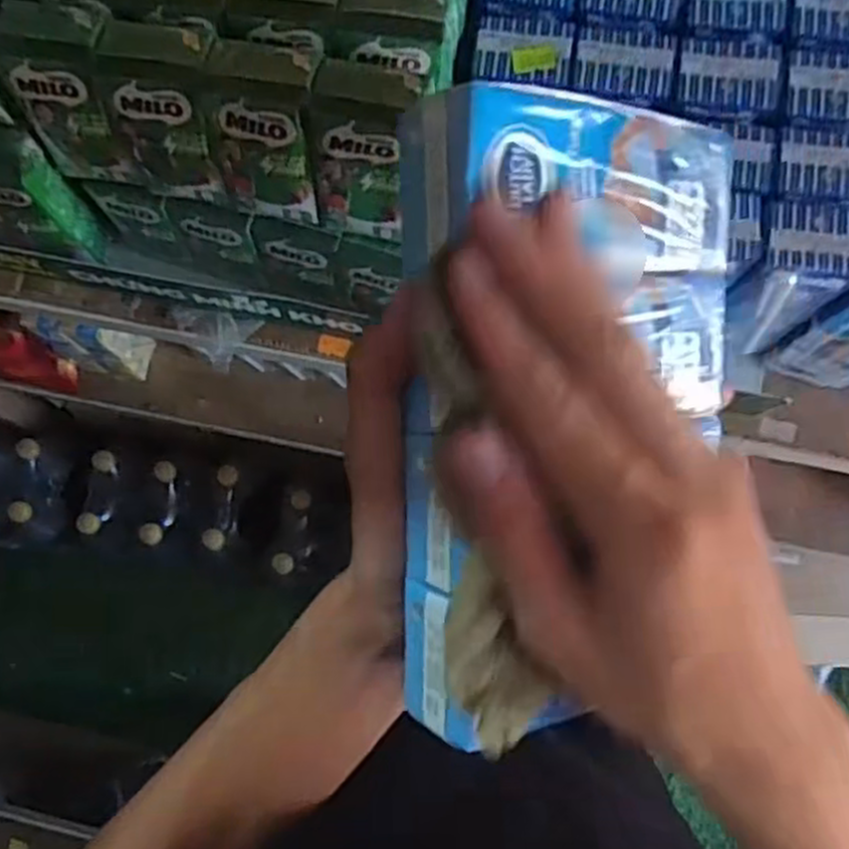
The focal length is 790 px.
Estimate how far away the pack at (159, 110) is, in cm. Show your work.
Edge pixels: (149, 22), (165, 194)
Real size ≈ 8.4 cm
Apparent size = √((165 - 149)² + (194 - 22)²) = 173 px
Distance from the camera = focal length × real size / apparent size = 790 × 8.4 / 173 = 38.4 cm
